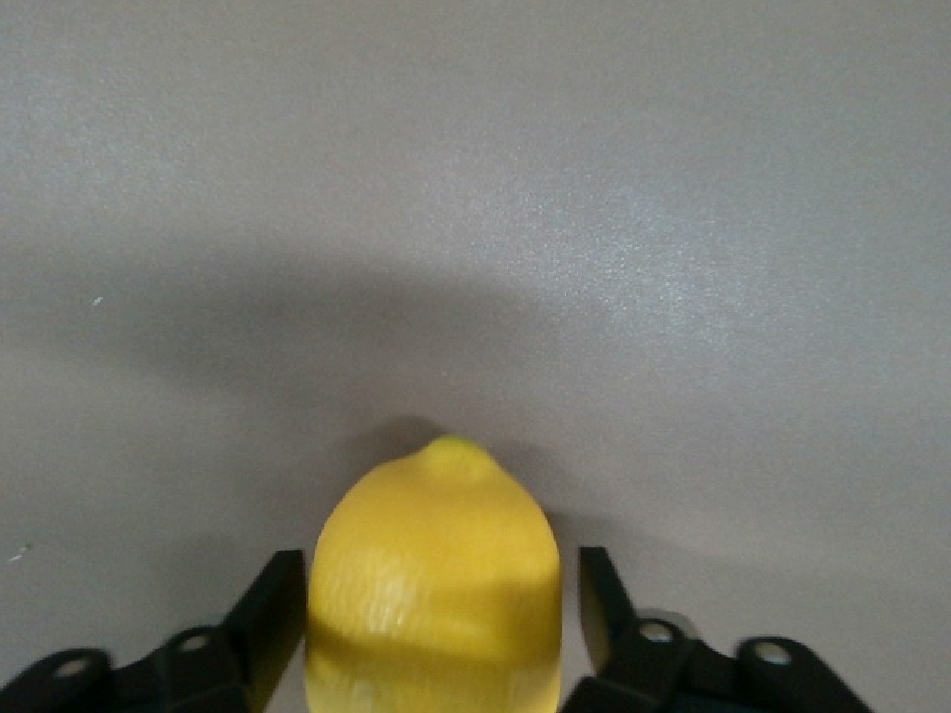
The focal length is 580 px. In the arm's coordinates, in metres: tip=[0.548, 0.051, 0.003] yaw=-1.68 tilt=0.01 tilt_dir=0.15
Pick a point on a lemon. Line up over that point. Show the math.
Lemon: pixel (436, 588)
Spot straight below the gripper: (441, 568)
Gap right in the image ≈ 0.002 m
Gap up in the image ≈ 0.015 m (measured parallel to the ground, though from here the point appears below the landing spot)
Image right, in the arm's axes = (cos(yaw), sin(yaw)) = (cos(-1.68), sin(-1.68)) = (-0.109, -0.994)
Image up, in the arm's axes = (-sin(yaw), cos(yaw)) = (0.994, -0.109)
Move = gap right · image right + gap up · image up = 0.002 · (-0.109, -0.994) + 0.015 · (0.994, -0.109) = (0.015, -0.004) m
Goal = tip + move = (0.548, 0.051) + (0.015, -0.004) = (0.563, 0.047) m
Length of the move = √(0.015² + (-0.004)²) = 0.016 m
Lined up before moving (within 0.02 m)? 0.016 < 0.02, so yes
